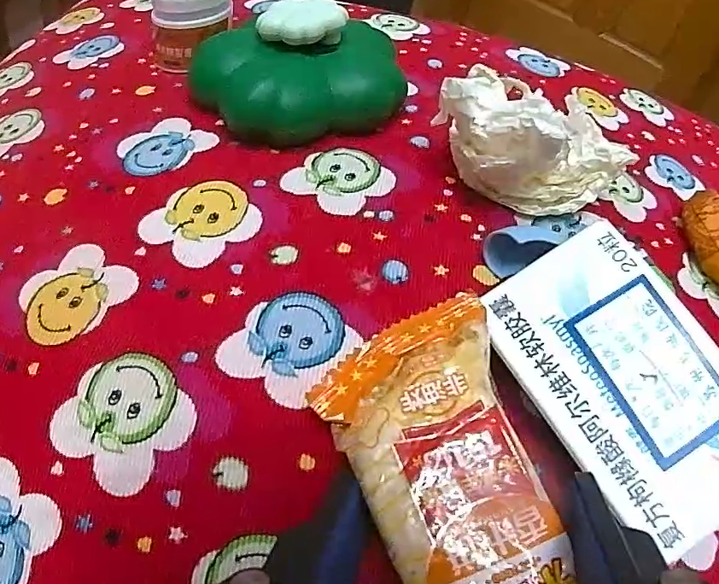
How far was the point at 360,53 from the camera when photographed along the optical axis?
8.29 inches

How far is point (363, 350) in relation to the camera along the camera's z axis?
0.125m

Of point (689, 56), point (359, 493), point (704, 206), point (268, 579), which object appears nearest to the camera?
point (268, 579)

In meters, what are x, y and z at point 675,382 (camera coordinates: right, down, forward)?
(0.078, 0.022, 0.113)

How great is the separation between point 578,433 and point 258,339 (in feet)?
0.292

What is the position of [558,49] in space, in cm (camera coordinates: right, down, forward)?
(60.1, -80.6, 149.3)

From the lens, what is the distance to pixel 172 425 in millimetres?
126

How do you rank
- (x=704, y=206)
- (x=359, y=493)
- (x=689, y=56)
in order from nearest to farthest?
(x=359, y=493), (x=704, y=206), (x=689, y=56)

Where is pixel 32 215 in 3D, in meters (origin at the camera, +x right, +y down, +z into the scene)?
(-0.122, -0.030, 0.165)

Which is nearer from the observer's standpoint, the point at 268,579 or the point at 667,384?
the point at 268,579

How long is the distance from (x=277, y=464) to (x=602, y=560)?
7.9cm

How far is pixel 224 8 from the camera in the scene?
0.217 meters

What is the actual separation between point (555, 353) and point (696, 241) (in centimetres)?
11.7

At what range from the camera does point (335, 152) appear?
0.202 m

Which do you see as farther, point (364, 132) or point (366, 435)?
point (364, 132)

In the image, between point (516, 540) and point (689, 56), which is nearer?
point (516, 540)

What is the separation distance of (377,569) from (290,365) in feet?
0.193

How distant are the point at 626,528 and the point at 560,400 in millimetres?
43

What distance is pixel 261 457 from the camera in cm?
12.5

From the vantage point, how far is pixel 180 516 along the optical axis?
113mm

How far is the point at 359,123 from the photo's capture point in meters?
0.206

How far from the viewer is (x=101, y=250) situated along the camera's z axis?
15.9 cm

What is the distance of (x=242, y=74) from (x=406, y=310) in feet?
0.383
